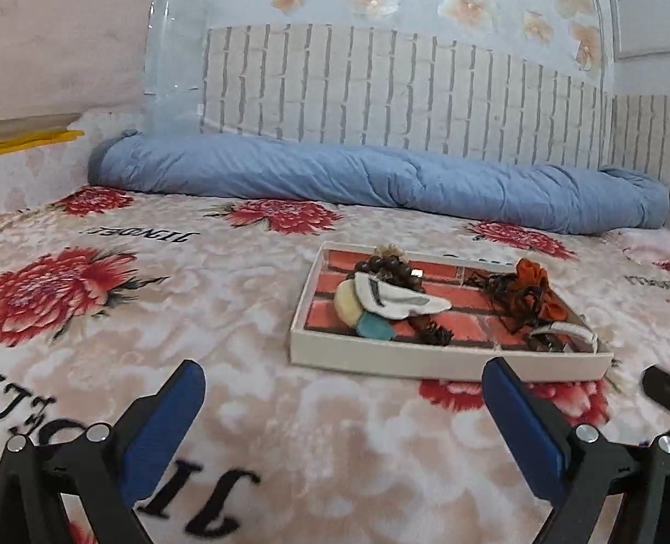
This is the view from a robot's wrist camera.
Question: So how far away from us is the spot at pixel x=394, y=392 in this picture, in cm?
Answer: 26.1 cm

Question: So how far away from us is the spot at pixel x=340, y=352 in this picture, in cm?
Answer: 26.8 cm

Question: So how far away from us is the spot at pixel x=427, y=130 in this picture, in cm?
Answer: 118.2 cm

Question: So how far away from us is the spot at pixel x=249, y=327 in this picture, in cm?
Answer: 31.7 cm

